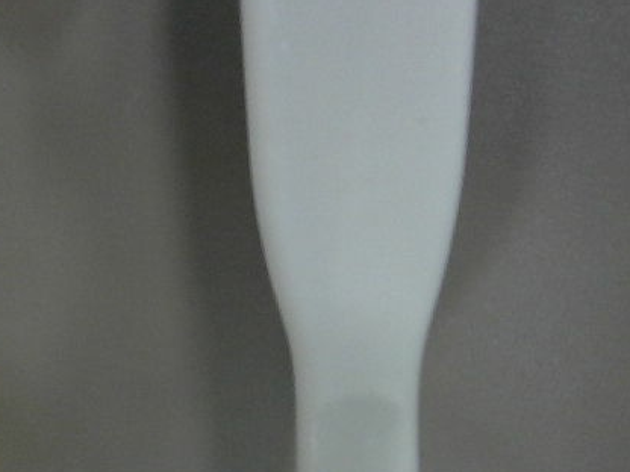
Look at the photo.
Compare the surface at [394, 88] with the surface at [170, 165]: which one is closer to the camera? surface at [394, 88]
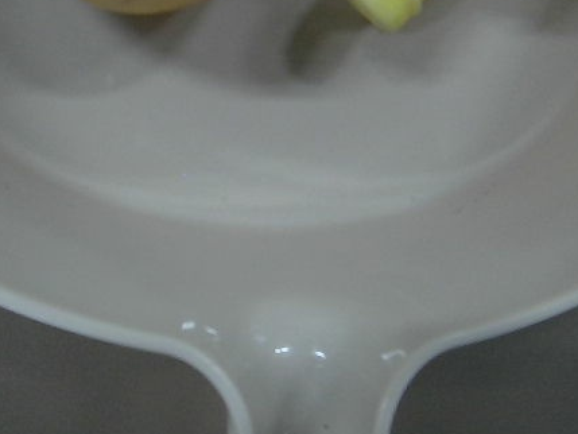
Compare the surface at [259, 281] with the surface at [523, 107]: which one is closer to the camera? surface at [259, 281]
